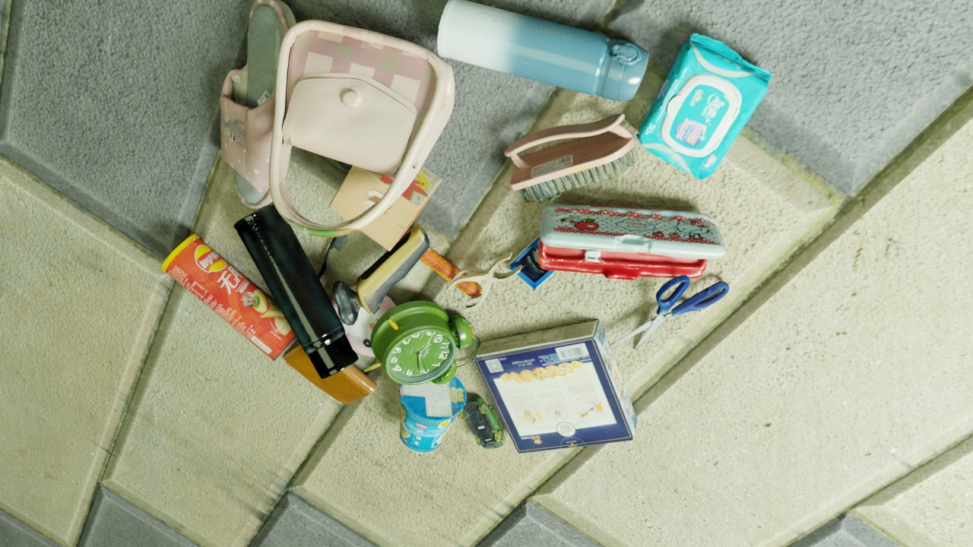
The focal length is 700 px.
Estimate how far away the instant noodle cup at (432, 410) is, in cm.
104.7
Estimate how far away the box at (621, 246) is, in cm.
80.0
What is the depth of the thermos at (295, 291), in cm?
97.2
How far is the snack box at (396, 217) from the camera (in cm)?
86.3
